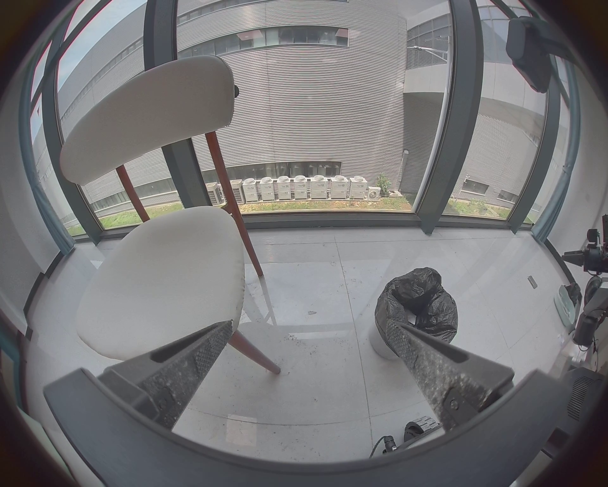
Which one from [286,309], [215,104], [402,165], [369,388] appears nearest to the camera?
[215,104]

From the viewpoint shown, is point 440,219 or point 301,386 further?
point 440,219

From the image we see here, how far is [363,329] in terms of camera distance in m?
0.559

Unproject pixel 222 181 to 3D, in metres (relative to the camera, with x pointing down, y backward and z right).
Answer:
(-0.171, -0.404, -0.220)

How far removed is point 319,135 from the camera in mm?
711

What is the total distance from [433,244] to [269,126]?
3.743 ft

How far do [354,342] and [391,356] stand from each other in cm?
13.9

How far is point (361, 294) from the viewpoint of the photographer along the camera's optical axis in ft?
2.191

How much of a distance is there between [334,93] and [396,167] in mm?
519

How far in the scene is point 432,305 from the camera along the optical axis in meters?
0.383

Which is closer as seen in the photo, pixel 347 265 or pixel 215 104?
pixel 215 104

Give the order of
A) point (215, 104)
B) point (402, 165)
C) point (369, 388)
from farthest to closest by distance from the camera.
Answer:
point (402, 165), point (369, 388), point (215, 104)

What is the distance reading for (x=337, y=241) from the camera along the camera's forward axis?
904mm

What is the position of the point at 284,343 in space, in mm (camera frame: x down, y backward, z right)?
(345, -526, -69)

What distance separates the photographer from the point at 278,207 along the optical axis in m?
0.976

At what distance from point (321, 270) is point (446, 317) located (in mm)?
527

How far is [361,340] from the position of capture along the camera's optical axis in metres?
0.529

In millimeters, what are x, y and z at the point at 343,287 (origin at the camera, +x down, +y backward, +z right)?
(185, -695, 172)

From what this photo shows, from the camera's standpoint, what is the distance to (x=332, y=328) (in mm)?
564

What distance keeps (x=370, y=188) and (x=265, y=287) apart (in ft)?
2.590

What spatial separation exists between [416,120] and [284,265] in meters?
1.024

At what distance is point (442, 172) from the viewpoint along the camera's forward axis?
28.77 inches

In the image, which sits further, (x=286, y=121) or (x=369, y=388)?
(x=286, y=121)
